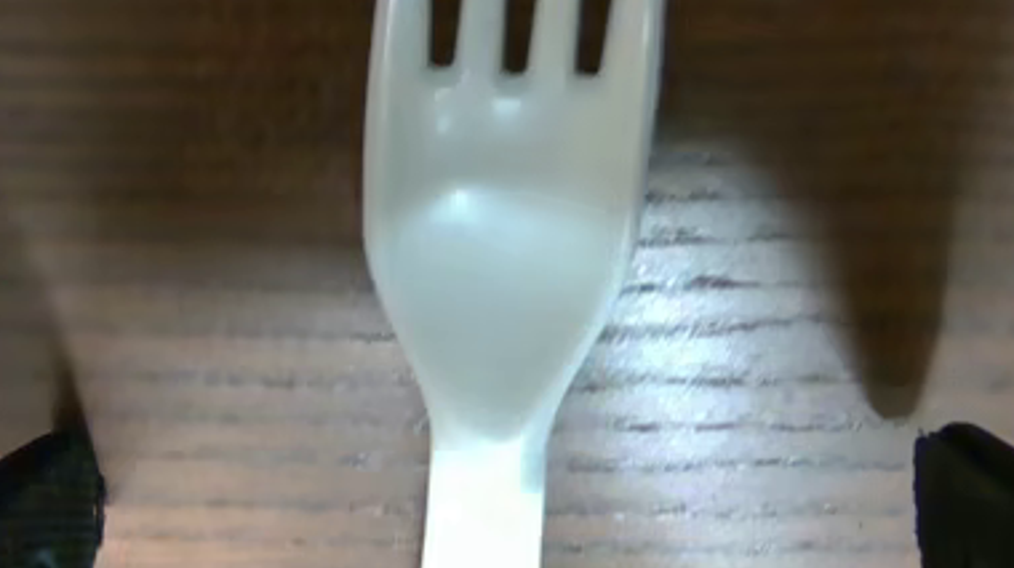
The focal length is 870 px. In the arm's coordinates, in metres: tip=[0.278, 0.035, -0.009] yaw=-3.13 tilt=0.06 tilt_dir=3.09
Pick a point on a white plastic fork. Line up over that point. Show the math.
White plastic fork: pixel (505, 153)
Spot straight below the gripper: (515, 447)
Gap right in the picture ≈ -0.001 m
Gap up in the picture ≈ 0.037 m
Picture right, in the arm's axes = (cos(yaw), sin(yaw)) = (cos(-3.13), sin(-3.13)) = (-1.000, -0.012)
Picture up, in the arm's axes = (-sin(yaw), cos(yaw)) = (0.012, -1.000)
Move = gap right × picture right + gap up × picture up = -0.001 × (-1.000, -0.012) + 0.037 × (0.012, -1.000) = (0.001, -0.037) m
New position = tip + move = (0.278, 0.035) + (0.001, -0.037) = (0.279, -0.002) m
Distance to move = √(0.001² + (-0.037)²) = 0.037 m
Lined up already (within 0.02 m)? 0.037 ≥ 0.02, so no
